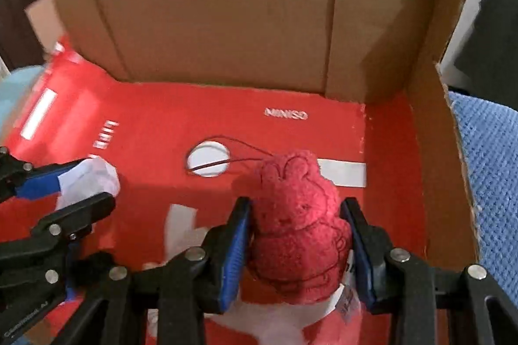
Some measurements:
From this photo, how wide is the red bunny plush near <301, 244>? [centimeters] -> About 3.7 cm, judging by the image.
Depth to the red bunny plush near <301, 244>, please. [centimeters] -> The red bunny plush near <301, 244> sits about 9.1 cm away.
